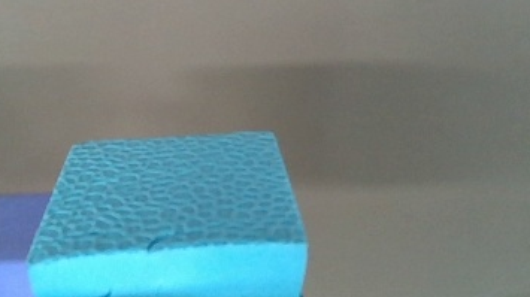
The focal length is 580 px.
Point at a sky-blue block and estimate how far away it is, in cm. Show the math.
Position in the image: (167, 257)
Opposite edges: (33, 291), (300, 291)
Size in pixels = 300 - 33 = 267 px
Physical size ~ 5.6 cm
Distance = focal length * physical size / size in pixels = 580 * 5.6 / 267 = 12.2 cm
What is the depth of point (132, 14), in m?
0.288
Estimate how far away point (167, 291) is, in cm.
12.1
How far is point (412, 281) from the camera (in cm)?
36.2
